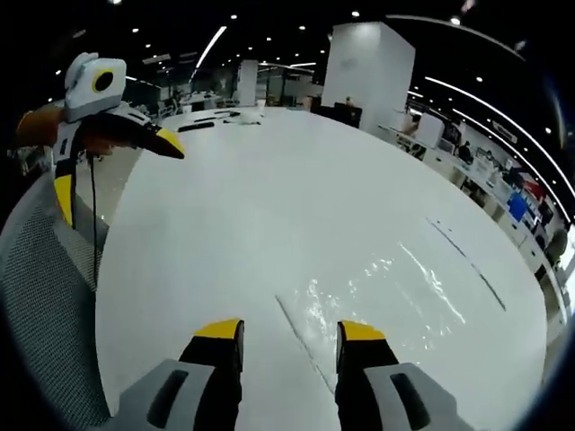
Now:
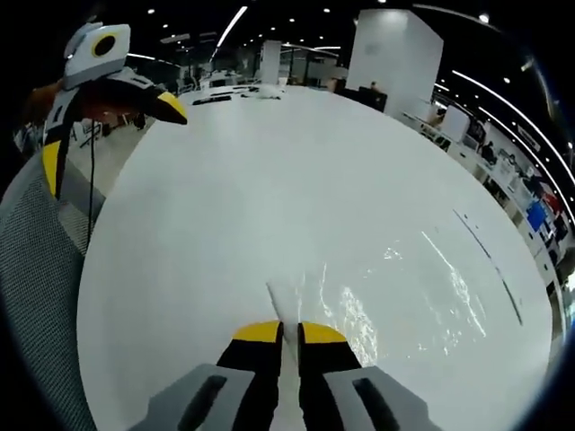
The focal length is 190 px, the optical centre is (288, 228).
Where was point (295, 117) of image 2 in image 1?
[276, 142]
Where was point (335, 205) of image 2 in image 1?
[319, 226]
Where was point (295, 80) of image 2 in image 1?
[271, 99]
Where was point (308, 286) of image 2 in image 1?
[304, 297]
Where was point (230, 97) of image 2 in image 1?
[213, 123]
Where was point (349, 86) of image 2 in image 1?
[324, 103]
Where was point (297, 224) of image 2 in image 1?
[289, 245]
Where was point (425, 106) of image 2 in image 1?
[399, 116]
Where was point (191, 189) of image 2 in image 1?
[191, 218]
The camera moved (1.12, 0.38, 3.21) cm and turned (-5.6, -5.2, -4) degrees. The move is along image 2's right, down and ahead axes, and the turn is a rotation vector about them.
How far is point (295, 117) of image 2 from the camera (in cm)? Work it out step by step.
In image 1: (276, 142)
Lens distortion: too large to triangulate
Estimated depth ≈ 45.5 cm
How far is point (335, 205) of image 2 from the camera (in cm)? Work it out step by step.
In image 1: (319, 226)
Lens distortion: small
With the camera's turn undone = (319, 226) rotated by (5.6, 5.2, 4) degrees = (338, 210)
Disparity in y = 210 - 205 = 5 px, too small to triangulate
Estimated depth ≈ 21.6 cm
